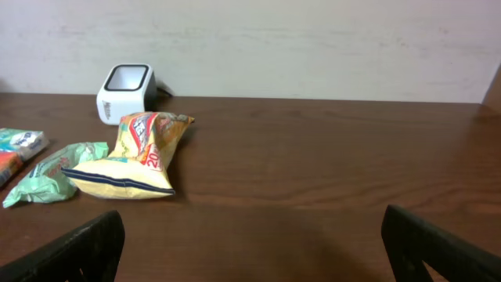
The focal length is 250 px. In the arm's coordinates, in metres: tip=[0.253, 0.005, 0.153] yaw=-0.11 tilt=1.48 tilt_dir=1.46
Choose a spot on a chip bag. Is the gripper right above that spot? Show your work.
Chip bag: pixel (126, 175)
Spot straight below the gripper: below the picture
Error right in the picture ~ -0.139 m
Error up in the picture ~ 0.164 m
Picture right, in the arm's axes = (cos(yaw), sin(yaw)) = (cos(-0.11), sin(-0.11)) = (0.994, -0.110)
Picture up, in the arm's axes = (-sin(yaw), cos(yaw)) = (0.110, 0.994)
Move = error right * picture right + error up * picture up = -0.139 * (0.994, -0.110) + 0.164 * (0.110, 0.994) = (-0.120, 0.178) m
New position = tip + move = (0.253, 0.005) + (-0.120, 0.178) = (0.133, 0.183) m
Distance to move = sqrt((-0.120)**2 + 0.178**2) = 0.215 m
Lined up (within 0.02 m)? 0.215 >= 0.02, so no
